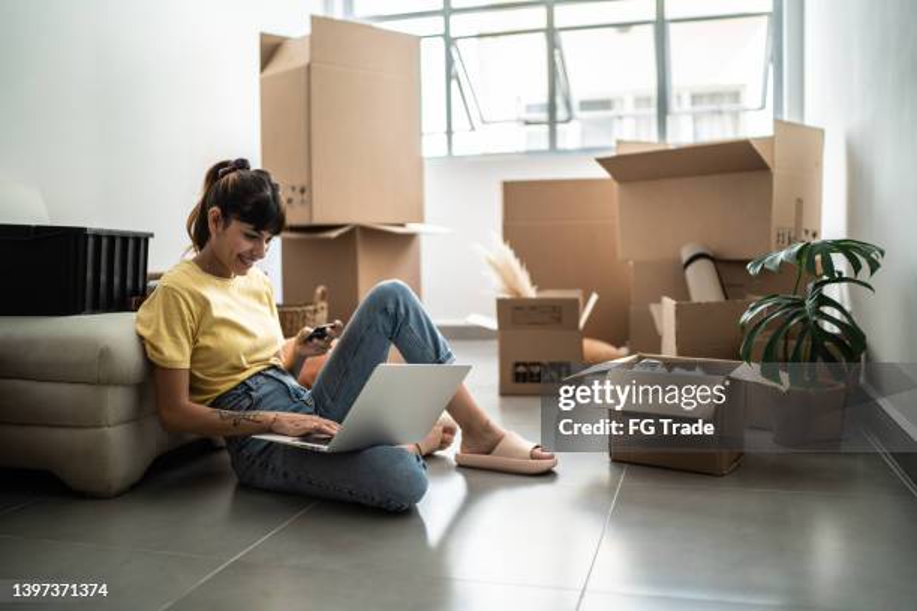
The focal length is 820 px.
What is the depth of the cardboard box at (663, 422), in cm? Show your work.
Edge pixels: (602, 396), (746, 396)
Real size: about 34.3 cm
Size in pixels = 746 - 602 = 144 px
Depth = focal length * real size / size in pixels = 820 * 34.3 / 144 = 195.3 cm
